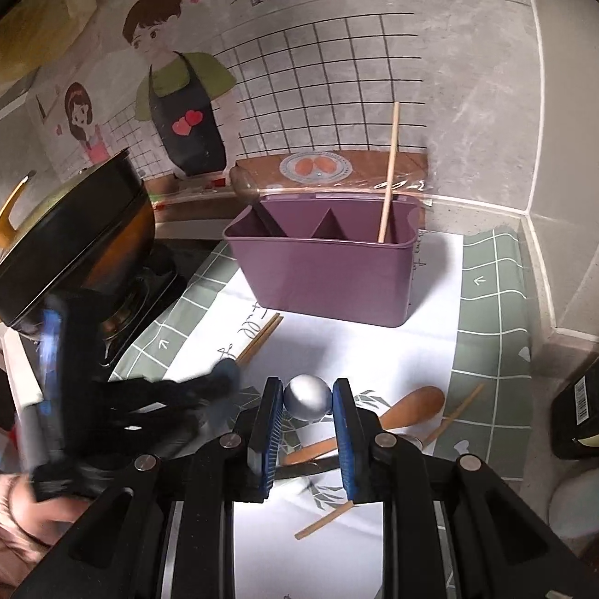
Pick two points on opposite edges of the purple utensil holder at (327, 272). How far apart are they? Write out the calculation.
True span ≈ 13.4 cm
Edges: (311, 315), (325, 194)
Span in pixels = √((325 − 311)² + (315 − 194)²) = 122 px
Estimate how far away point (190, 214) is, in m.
0.570
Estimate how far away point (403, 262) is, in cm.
22.3
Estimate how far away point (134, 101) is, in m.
0.368
